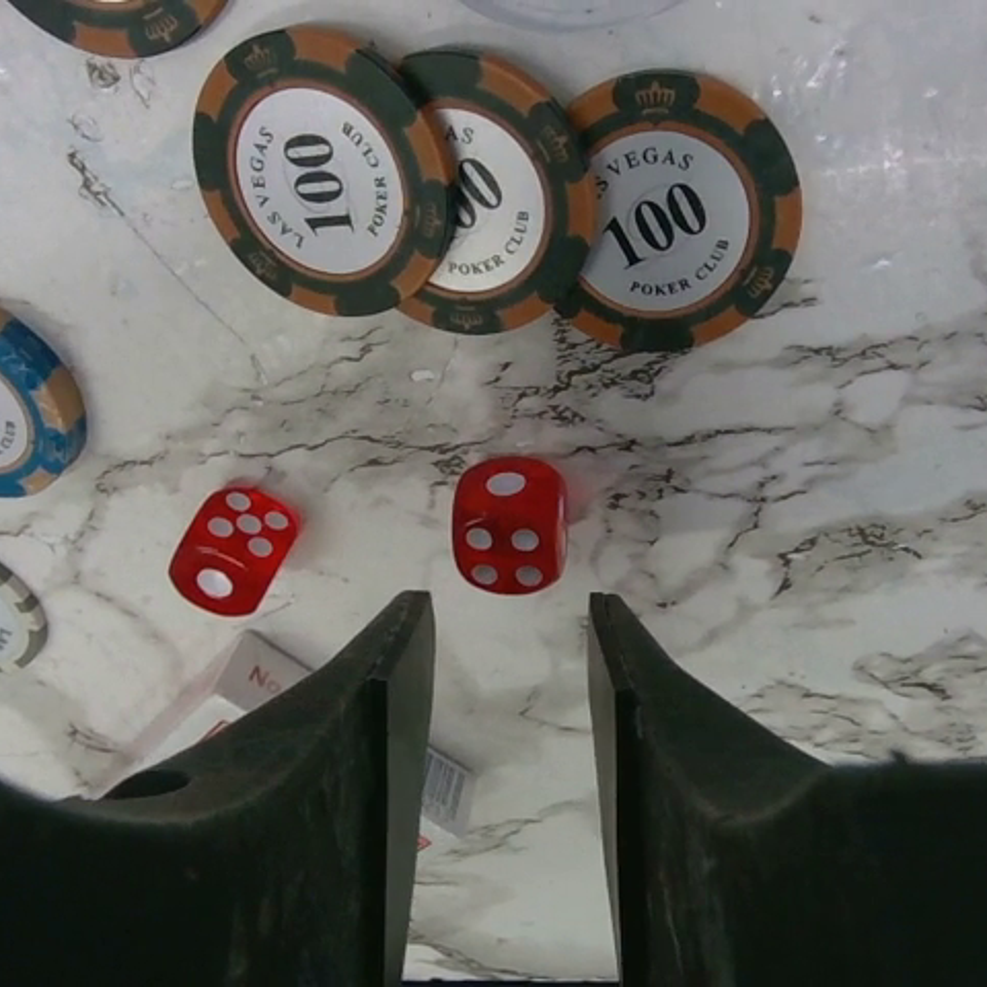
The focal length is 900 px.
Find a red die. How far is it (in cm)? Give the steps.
Position in the image: (506, 525)
Endpoints: (509, 457), (509, 595)
Size in the image = 595 − 457 = 138 px
Physical size ≈ 2.4 cm
Distance = focal length × physical size / size in the image = 900 × 2.4 / 138 = 15.7 cm
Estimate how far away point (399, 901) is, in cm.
10.4
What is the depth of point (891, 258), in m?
0.127
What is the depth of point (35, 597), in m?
0.196
